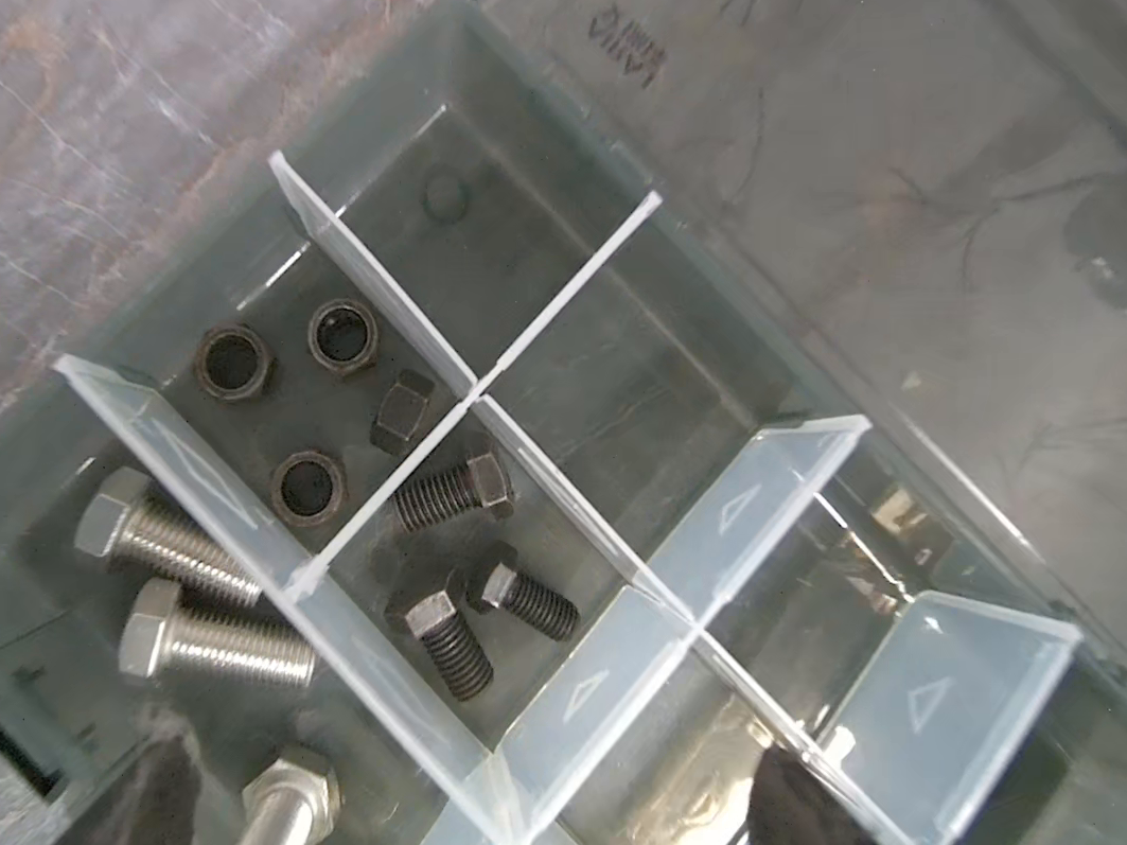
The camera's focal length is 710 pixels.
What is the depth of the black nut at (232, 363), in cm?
18.7
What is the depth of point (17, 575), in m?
0.192
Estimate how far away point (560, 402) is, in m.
0.215
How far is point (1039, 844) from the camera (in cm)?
21.4
